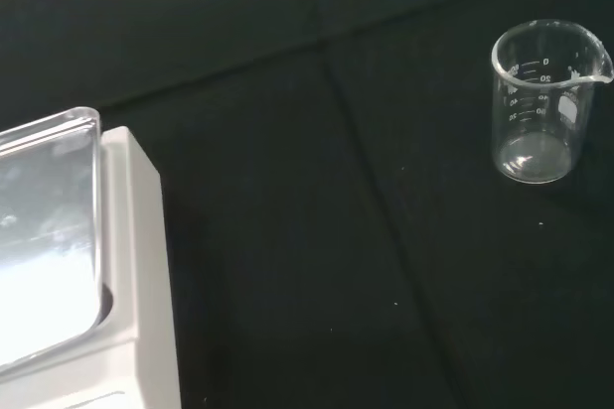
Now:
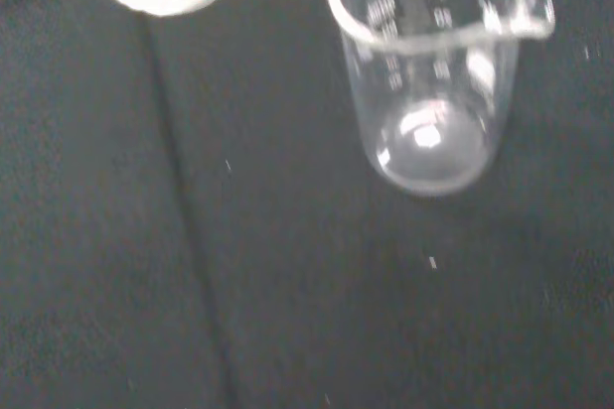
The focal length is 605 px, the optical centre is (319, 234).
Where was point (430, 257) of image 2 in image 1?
[535, 219]
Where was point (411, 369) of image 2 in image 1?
[527, 278]
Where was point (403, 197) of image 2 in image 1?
[516, 187]
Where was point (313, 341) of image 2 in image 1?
[464, 264]
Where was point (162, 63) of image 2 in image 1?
[350, 109]
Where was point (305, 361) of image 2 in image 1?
[460, 274]
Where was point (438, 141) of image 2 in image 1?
[540, 152]
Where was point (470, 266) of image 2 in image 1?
[560, 224]
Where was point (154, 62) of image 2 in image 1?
[344, 108]
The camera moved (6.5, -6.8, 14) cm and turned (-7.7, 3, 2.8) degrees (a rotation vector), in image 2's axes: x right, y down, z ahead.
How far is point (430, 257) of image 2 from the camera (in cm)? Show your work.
In image 1: (535, 219)
Lens distortion: small
Corrected for the turn = (535, 219) rotated by (7.7, -3, -2.8) degrees = (500, 128)
Disparity in y = 128 - 257 = -129 px
Pixels from centre = 128 - 234 = -106 px
Depth = (focal length * move down - pixels from centre * move ahead) / disparity = (605 * (-6.8) - (-106) * 14) / (-129) = (-4114 - (-1484)) / (-129) = -2630 / (-129) = 20.4 cm
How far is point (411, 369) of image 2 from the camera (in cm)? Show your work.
In image 1: (527, 278)
Lens distortion: small
Corrected for the turn = (527, 278) rotated by (7.7, -3, -2.8) degrees = (492, 187)
Disparity in y = 187 - 369 = -182 px
Pixels from centre = 187 - 234 = -47 px
Depth = (focal length * move down - pixels from centre * move ahead) / disparity = (605 * (-6.8) - (-47) * 14) / (-182) = (-4114 - (-658)) / (-182) = -3456 / (-182) = 19.0 cm
